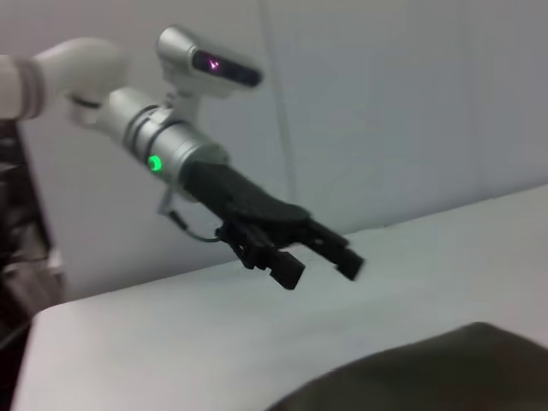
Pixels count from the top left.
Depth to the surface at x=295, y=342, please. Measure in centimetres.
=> 57 centimetres
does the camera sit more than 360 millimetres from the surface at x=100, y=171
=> yes
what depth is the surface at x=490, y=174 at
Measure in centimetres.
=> 101 centimetres
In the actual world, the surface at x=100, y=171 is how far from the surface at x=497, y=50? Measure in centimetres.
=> 73 centimetres
